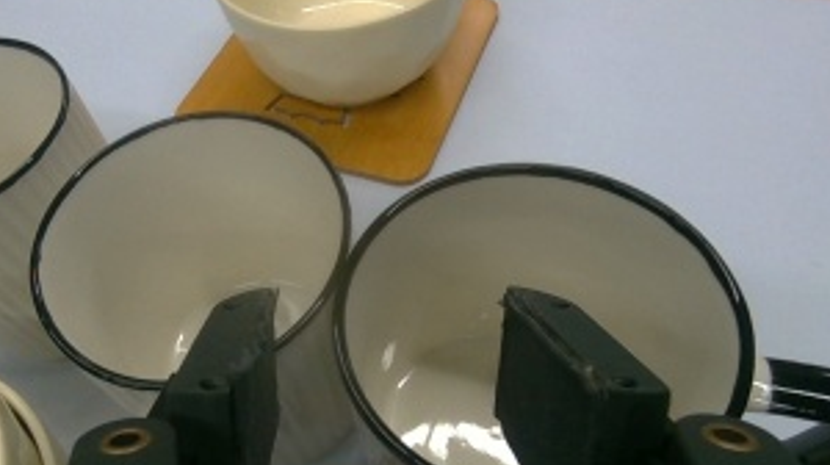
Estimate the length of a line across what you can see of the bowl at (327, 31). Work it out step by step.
Real size ≈ 9.5 cm
Edge pixels: (233, 31), (452, 31)
Size in pixels = 452 - 233 = 219 px
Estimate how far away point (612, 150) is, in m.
0.275
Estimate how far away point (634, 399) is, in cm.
6.9
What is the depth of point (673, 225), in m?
0.141
